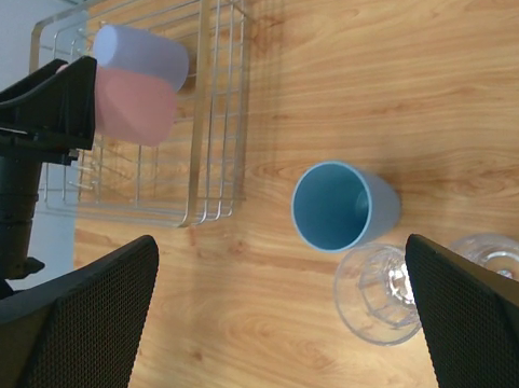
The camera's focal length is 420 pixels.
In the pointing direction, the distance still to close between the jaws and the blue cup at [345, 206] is 19cm.
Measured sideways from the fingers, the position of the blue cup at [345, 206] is 6cm right.
